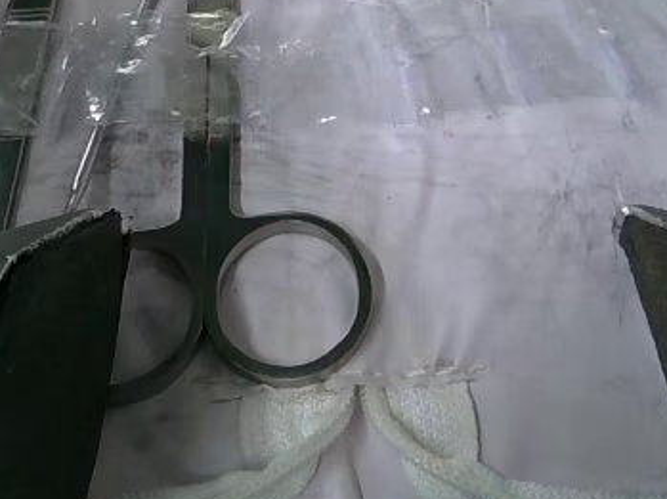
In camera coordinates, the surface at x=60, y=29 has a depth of 0.13 metres.
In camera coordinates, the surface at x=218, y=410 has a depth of 0.09 metres.
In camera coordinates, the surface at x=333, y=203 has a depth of 0.11 metres.
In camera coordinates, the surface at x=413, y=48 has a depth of 0.13 metres.
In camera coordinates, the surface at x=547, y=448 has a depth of 0.09 metres.
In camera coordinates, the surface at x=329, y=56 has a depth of 0.13 metres.
